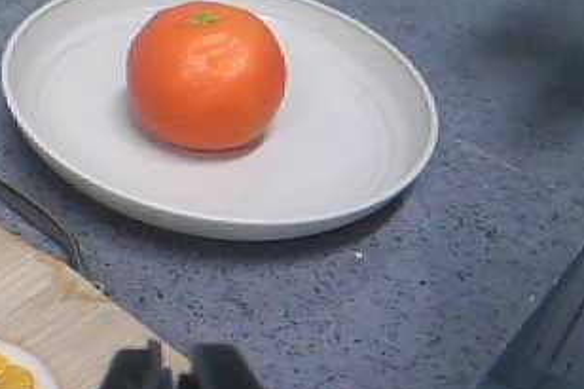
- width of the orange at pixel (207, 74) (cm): 7
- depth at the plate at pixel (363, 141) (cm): 44
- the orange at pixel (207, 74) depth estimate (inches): 15
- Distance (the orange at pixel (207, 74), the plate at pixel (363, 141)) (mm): 94
